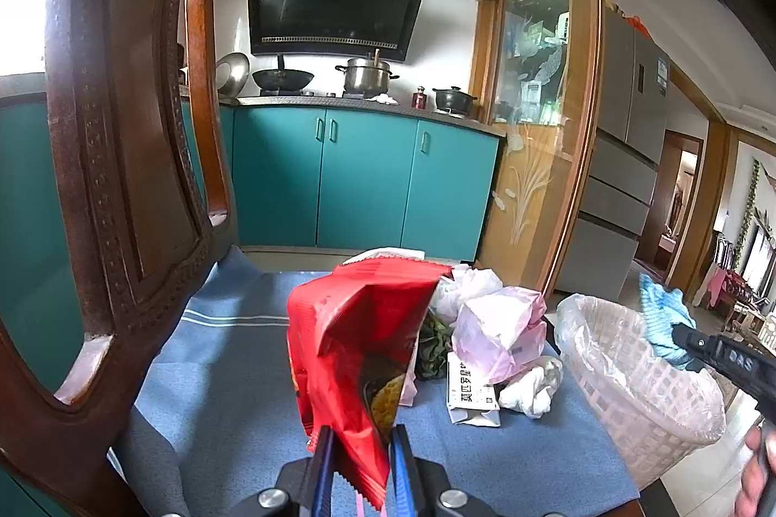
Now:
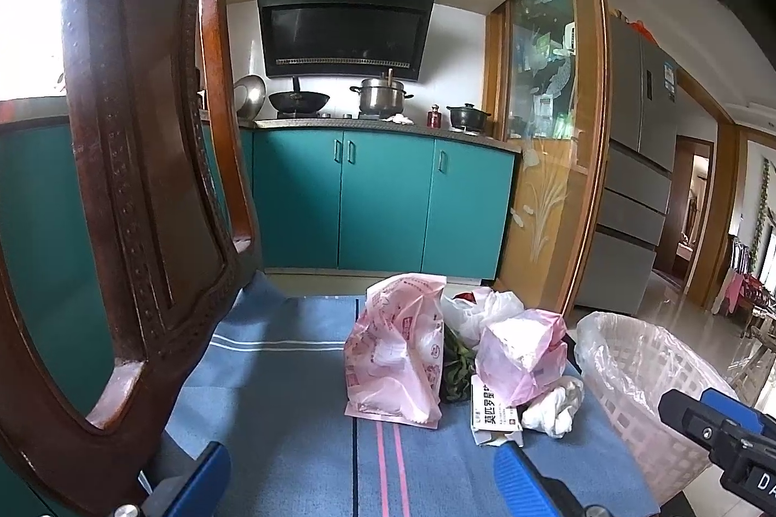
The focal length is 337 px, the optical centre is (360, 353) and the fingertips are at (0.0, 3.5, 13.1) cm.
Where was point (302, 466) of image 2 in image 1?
[273, 443]
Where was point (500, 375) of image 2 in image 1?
[477, 352]
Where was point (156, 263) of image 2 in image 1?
[128, 236]
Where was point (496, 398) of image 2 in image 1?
[473, 376]
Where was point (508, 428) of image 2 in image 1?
[484, 407]
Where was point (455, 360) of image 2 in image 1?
[431, 336]
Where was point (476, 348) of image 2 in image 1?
[453, 324]
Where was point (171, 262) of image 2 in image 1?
[143, 236]
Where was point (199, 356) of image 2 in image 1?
[170, 330]
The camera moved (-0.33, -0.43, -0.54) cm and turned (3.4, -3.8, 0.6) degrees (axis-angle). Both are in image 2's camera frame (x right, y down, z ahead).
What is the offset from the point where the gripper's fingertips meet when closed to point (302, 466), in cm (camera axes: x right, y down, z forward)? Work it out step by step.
Match in image 1: (273, 443)
Lens distortion: small
With the camera's turn undone = (273, 443) rotated by (-3.4, 3.8, -0.6) degrees = (296, 464)
Shift in x = 296 − 302 = -6 px, too small to triangulate
Depth by eye ≈ 23.8 cm
Right of the camera ≈ -4.4 cm
Down from the camera ≈ 8.5 cm
Offset = (right, down, depth) − fingertips = (-4.4, 8.5, 23.8) − (0.0, 3.5, 13.1) = (-4.4, 5.0, 10.7) cm
Is that point where the fingertips would close? no
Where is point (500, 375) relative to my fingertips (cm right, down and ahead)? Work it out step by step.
Match in image 1: (477, 352)
Lens distortion: small
With the camera's turn undone = (477, 352) rotated by (-3.4, 3.8, -0.6) degrees = (503, 371)
Shift in y = 371 − 375 = -4 px, too small to triangulate
Depth by eye ≈ 25.9 cm
Right of the camera ≈ 11.4 cm
Down from the camera ≈ 1.8 cm
Offset = (right, down, depth) − fingertips = (11.4, 1.8, 25.9) − (0.0, 3.5, 13.1) = (11.4, -1.7, 12.8) cm
Is that point where the fingertips would close? no
